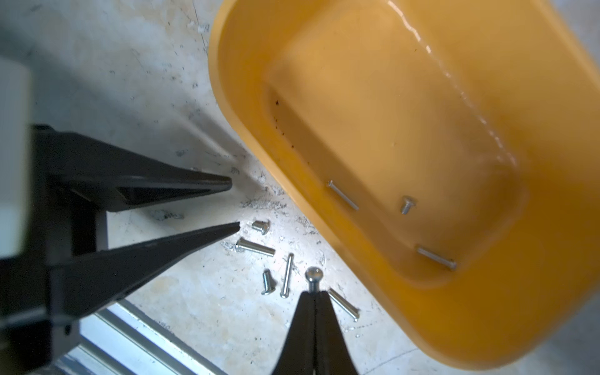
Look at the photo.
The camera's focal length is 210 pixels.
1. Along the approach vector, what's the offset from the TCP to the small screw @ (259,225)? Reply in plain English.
The gripper's remaining advance to be level with the small screw @ (259,225) is 8.1 centimeters.
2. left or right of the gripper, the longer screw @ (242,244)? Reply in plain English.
The longer screw @ (242,244) lies to the gripper's left.
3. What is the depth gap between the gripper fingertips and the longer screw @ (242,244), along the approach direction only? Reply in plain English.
Along the tool axis, the longer screw @ (242,244) sits beyond the tool tip by 7.5 centimeters.
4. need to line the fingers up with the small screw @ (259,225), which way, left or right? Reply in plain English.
Relative to the end effector, the small screw @ (259,225) falls on the left.
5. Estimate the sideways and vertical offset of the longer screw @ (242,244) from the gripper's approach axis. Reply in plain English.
In the gripper's frame, pointing the fingers straight at the longer screw @ (242,244) calls for a shift of 5.2 centimeters left and 3.2 centimeters down.
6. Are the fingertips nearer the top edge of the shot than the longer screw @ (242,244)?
No.
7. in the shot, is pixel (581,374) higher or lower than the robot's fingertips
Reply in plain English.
In the shot, pixel (581,374) appears lower than the robot's fingertips.
